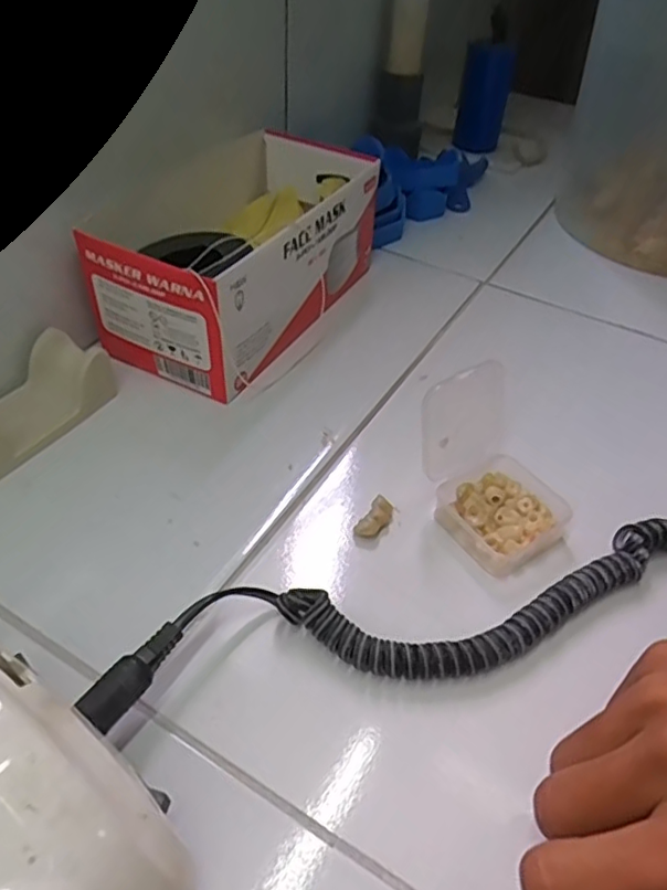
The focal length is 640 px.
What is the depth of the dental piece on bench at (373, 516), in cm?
32.9
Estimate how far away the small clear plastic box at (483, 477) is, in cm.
33.0
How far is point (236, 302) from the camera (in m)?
0.401
